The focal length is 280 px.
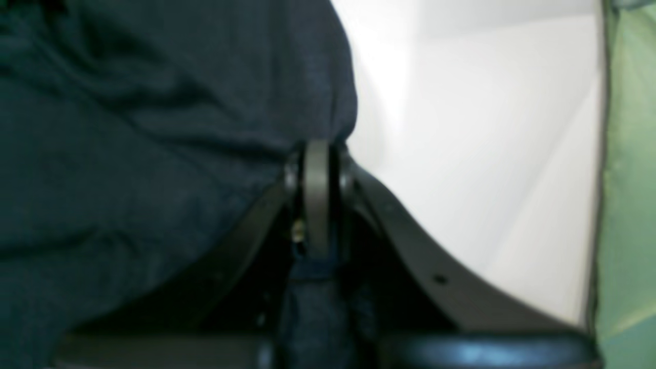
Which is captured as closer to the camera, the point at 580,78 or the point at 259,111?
the point at 259,111

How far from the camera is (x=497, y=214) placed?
17.6 cm

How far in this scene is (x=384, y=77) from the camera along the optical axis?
6.13 inches

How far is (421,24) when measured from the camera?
6.29 inches

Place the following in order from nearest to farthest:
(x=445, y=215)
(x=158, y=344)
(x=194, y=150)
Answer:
(x=158, y=344) < (x=194, y=150) < (x=445, y=215)

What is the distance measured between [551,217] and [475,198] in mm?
61

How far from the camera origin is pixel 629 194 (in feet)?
0.645

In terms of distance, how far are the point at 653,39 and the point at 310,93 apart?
26.3 centimetres

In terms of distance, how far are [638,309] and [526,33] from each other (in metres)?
0.213

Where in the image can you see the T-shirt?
[127, 154]

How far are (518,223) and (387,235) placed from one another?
0.154m

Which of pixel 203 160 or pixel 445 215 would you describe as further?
pixel 445 215

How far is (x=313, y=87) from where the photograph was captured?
5.19 inches

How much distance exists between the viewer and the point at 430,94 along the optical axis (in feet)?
0.535

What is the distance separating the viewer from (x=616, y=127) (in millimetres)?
195

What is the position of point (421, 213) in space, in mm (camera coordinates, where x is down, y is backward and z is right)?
(17, -164, 53)

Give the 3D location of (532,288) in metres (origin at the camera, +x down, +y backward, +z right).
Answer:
(0.068, -0.181, 0.132)

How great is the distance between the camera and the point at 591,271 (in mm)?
193
